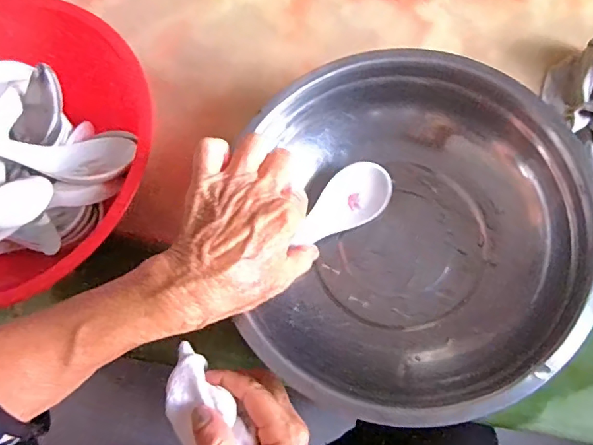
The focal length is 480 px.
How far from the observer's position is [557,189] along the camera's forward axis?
338 mm

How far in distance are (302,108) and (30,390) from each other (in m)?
0.257

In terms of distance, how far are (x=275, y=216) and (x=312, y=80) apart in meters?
0.128

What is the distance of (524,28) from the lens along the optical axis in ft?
1.444

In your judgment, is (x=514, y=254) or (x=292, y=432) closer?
(x=292, y=432)

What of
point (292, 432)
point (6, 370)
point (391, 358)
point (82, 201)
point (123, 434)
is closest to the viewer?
point (6, 370)

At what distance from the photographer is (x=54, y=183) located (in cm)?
37.1

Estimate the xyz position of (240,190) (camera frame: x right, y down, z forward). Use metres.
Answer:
(-0.034, -0.020, 0.304)

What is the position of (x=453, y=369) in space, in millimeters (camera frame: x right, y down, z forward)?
(107, 100, 322)

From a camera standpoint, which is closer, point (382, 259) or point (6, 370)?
point (6, 370)

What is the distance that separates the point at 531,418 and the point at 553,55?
31.0cm

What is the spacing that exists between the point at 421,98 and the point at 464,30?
0.114 meters

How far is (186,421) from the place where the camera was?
0.307 metres

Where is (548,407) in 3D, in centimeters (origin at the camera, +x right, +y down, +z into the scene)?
(18.8, 13.8, 34.7)

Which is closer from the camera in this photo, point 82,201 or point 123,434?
point 82,201

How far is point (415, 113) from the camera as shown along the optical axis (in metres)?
0.391

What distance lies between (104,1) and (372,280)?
38.0 cm

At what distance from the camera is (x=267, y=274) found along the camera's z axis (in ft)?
0.978

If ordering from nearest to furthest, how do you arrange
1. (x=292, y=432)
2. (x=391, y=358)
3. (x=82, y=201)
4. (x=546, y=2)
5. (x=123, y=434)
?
(x=292, y=432) < (x=391, y=358) < (x=82, y=201) < (x=546, y=2) < (x=123, y=434)

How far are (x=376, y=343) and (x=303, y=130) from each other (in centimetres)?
17.6

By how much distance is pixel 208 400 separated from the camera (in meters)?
0.308

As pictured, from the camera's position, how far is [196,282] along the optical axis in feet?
0.909

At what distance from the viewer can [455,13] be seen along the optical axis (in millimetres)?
451
